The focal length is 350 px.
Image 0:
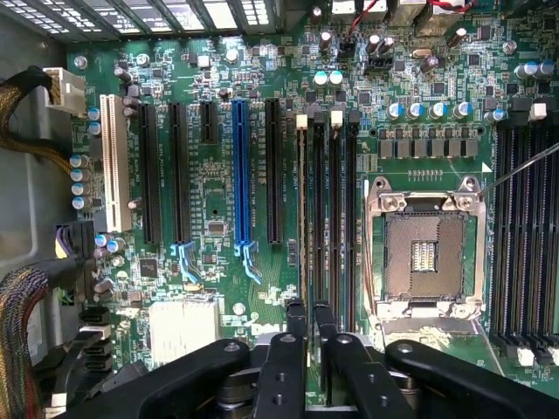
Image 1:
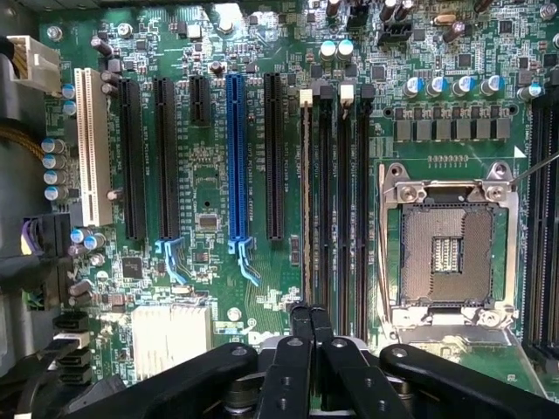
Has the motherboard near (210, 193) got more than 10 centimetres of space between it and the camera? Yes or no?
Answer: Yes
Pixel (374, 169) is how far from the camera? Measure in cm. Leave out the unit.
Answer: 19.1
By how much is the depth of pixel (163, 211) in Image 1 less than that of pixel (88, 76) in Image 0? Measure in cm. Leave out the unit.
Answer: 2.9
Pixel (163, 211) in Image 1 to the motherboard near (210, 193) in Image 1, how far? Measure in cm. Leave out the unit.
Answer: 2.8
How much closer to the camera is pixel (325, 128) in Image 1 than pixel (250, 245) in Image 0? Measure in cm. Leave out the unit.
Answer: 3.1
